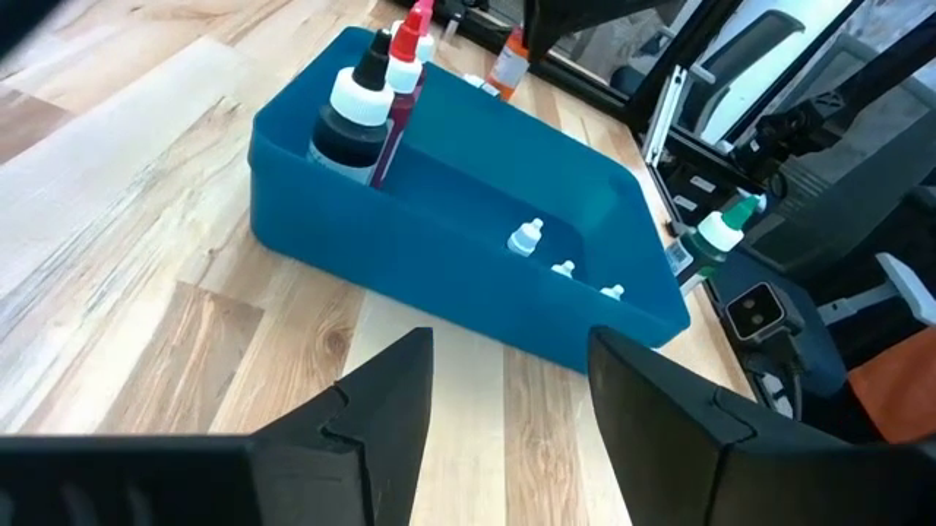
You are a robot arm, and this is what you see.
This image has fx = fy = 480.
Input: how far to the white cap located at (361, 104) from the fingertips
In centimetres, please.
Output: 15.4
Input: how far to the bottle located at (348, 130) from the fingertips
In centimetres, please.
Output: 15.4
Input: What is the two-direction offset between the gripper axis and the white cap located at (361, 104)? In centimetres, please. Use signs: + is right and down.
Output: [-6.1, -5.2]
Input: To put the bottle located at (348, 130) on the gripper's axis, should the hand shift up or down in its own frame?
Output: up
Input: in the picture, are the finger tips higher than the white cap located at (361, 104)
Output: no
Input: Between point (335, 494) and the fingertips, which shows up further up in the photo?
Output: the fingertips
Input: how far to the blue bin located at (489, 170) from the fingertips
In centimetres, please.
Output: 31.3
